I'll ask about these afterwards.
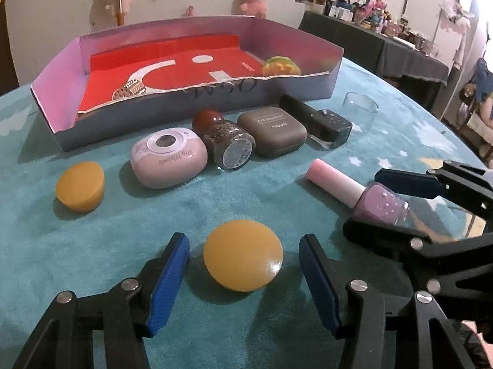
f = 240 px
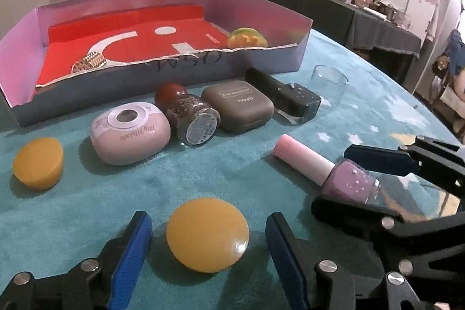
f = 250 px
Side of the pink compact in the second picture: left.
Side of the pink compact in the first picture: left.
